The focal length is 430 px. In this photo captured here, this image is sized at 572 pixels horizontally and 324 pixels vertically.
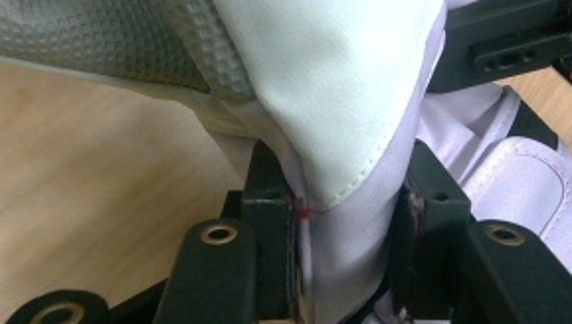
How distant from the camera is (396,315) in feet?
0.277

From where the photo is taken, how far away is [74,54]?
0.276ft

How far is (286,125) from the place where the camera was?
7.4 cm

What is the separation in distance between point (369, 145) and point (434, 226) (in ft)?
0.059

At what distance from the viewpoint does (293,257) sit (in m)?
0.084

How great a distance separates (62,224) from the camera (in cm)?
17.4

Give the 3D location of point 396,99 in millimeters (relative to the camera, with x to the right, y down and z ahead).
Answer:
(20, -11, 76)

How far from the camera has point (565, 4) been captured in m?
0.111

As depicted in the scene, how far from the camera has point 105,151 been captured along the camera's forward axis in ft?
0.633

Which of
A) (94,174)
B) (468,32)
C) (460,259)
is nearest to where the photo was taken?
(460,259)

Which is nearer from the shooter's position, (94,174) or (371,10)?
(371,10)

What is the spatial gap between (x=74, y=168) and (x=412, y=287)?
15.7 cm

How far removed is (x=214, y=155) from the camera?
0.209 meters

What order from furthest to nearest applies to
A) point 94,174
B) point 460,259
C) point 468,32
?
point 94,174 > point 468,32 > point 460,259

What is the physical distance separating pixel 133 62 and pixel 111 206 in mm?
113

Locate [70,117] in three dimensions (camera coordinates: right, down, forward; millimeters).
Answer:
(-97, -20, 195)

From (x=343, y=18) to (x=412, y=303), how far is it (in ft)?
0.172

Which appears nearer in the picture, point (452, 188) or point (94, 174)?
point (452, 188)

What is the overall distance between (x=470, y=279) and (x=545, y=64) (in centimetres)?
7.9

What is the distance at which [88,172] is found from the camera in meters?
0.186

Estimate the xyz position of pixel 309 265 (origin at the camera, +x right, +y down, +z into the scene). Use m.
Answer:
(0.005, 0.021, 0.086)

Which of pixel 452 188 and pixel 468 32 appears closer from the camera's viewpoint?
pixel 452 188
